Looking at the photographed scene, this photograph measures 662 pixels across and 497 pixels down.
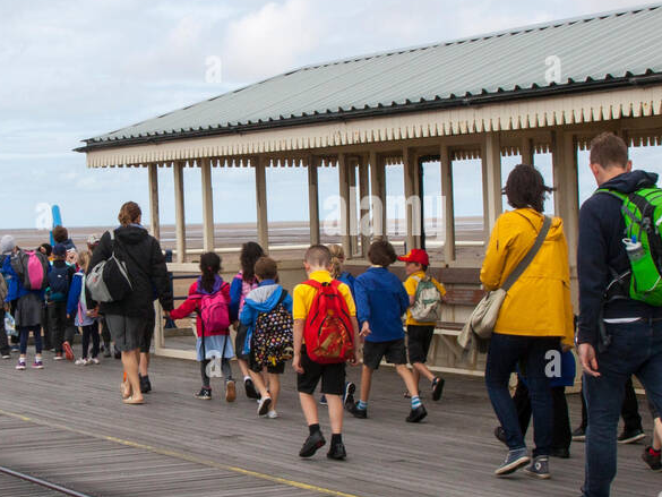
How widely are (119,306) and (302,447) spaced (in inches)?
162

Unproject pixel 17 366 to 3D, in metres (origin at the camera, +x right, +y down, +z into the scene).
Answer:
(-3.96, 1.49, 18.03)

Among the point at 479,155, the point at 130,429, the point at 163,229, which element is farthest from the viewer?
the point at 163,229

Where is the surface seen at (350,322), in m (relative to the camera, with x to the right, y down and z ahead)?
(0.14, 0.53, 10.24)

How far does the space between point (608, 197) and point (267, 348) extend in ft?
17.5

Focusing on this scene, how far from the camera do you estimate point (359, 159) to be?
20.9 meters

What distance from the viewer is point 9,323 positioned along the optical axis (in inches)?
972

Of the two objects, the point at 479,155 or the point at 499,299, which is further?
the point at 479,155

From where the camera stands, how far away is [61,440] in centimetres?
1153

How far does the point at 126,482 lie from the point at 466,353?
752cm

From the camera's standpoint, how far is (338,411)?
33.8 ft

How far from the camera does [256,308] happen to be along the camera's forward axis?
1228 cm

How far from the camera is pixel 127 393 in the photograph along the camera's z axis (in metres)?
14.1

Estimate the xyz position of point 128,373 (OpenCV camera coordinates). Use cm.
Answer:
(-198, 122, 1391)

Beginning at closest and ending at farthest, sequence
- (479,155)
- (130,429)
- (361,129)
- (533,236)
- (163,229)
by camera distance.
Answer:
(533,236) < (130,429) < (361,129) < (479,155) < (163,229)

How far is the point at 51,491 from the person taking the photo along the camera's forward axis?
9185mm

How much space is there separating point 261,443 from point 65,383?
5.38 m

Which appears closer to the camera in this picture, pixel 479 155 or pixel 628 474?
pixel 628 474

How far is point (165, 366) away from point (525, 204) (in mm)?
9799

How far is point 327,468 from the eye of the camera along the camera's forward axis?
9930 millimetres

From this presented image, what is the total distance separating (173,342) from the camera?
20.3 metres

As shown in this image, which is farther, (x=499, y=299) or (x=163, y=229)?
(x=163, y=229)

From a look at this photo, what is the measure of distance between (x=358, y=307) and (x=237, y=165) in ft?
30.1
